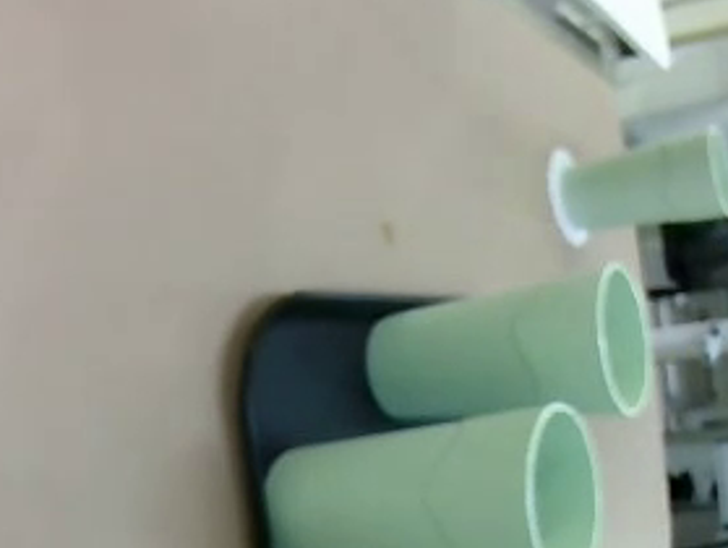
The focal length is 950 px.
| more remote of point 643,531 and point 364,32 | point 643,531 |
| depth of point 327,103 | 70.7 cm |
| estimated depth of point 468,170 | 80.7 cm |
| point 671,108 z distance from camera | 431.3 cm |
| point 87,22 depth estimate | 50.9 cm |
| camera-to-point 9,277 distance | 41.8 cm |
